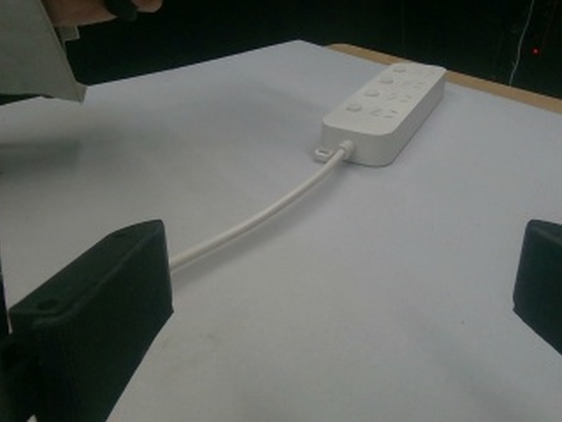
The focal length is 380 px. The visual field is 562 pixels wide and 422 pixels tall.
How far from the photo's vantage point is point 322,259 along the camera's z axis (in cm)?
23.9

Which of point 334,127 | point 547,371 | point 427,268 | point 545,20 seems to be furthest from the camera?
point 545,20

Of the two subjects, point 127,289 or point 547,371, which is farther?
point 547,371

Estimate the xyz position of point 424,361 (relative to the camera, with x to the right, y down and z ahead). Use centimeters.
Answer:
(6.8, 7.2, 17.8)

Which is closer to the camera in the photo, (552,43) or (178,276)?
(178,276)

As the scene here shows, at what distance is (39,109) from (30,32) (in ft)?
0.603

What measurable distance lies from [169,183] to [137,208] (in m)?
0.038

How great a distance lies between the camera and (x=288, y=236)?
259mm

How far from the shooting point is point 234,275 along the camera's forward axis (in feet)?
0.763

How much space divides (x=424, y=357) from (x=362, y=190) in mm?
146

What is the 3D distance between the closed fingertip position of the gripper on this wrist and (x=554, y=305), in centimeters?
5.7

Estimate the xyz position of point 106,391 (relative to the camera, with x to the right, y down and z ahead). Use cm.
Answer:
(-3.0, 3.1, 6.7)

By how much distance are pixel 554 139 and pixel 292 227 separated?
0.895 feet

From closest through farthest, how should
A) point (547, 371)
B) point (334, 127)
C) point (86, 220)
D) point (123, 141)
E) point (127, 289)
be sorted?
point (127, 289), point (547, 371), point (86, 220), point (334, 127), point (123, 141)

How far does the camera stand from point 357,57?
0.631 meters

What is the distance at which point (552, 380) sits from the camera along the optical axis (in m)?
0.166

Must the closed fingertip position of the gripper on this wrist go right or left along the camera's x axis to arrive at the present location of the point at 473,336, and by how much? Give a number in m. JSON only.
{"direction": "right", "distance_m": 0.083}

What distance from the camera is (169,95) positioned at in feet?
1.641

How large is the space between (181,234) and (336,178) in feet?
0.428

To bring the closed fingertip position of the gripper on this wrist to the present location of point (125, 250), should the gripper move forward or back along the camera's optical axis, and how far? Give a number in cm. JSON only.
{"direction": "back", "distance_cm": 3.5}

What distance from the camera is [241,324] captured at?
7.99 inches

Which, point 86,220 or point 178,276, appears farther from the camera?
point 86,220

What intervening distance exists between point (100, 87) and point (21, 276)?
0.375 meters

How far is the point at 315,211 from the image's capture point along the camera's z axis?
280 mm

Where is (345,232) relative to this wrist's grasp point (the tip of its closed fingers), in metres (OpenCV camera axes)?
(0.029, 0.009, 0.147)

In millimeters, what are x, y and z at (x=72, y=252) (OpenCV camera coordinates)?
(-137, 27, 258)

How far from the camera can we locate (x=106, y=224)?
282 millimetres
